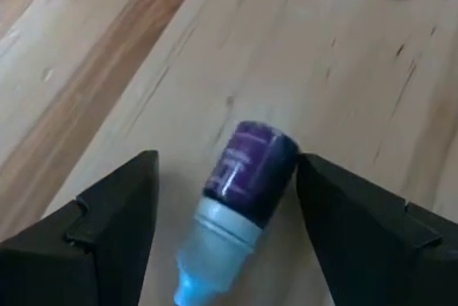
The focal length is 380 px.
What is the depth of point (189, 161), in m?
0.114
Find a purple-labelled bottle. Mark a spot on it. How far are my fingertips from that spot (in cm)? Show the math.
Where the fingertips would meet: at (235, 173), depth ≈ 11.0 cm
Purple-labelled bottle: at (242, 191), depth ≈ 9.6 cm
Ahead = object depth - fingertip depth = 9.6 - 11.0 = -1.4 cm
Right of the fingertips ≈ 0.1 cm
Down from the fingertips ≈ 0.2 cm
Straight-line distance = √(ahead² + right² + down²) = √((-1.4)² + 0.1² + 0.2²) = 1.4 cm
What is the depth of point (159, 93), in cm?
12.1
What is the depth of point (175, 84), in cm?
12.2
